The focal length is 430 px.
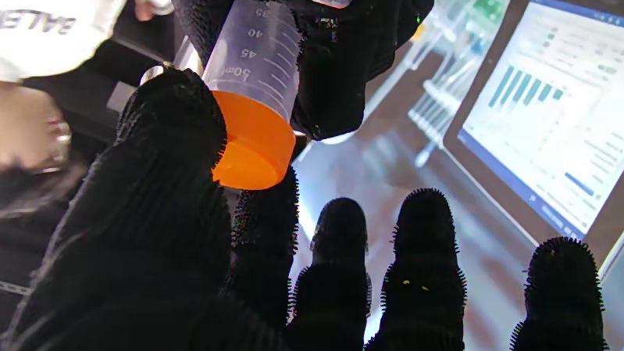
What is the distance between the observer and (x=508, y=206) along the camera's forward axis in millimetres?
674

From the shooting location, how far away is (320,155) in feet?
3.853

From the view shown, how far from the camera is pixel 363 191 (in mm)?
972

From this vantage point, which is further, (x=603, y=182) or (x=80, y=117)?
(x=80, y=117)

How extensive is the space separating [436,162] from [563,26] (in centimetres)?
30.7

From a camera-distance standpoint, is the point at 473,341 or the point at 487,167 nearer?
the point at 473,341

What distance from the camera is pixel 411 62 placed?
998 mm

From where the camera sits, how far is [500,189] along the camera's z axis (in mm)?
698

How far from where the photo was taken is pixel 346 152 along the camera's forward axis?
107.7 cm

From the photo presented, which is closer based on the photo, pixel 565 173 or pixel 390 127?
pixel 565 173

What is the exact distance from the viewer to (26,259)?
2.826 meters

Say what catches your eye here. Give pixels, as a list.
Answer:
- orange cap [251,144]
- clear test tube [253,51]

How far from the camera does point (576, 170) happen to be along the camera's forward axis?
60.8 cm

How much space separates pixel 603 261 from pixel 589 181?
0.112 meters

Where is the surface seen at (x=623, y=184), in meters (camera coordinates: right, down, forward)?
(0.404, 0.011, 0.554)

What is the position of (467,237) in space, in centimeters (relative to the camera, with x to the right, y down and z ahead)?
(26.0, 10.3, 71.6)

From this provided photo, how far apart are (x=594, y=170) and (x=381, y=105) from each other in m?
0.522

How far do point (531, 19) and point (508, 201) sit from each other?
1.104 ft
